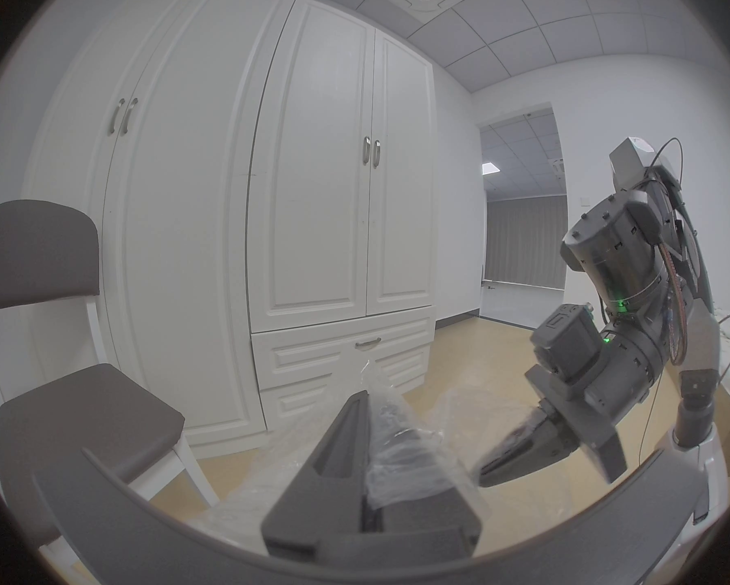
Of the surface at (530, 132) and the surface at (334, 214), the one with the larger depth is the surface at (530, 132).
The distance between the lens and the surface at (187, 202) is 41 centimetres.
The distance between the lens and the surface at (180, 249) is 42 centimetres.
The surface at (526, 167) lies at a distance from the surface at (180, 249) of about 564 centimetres.
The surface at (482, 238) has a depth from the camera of 227 centimetres.
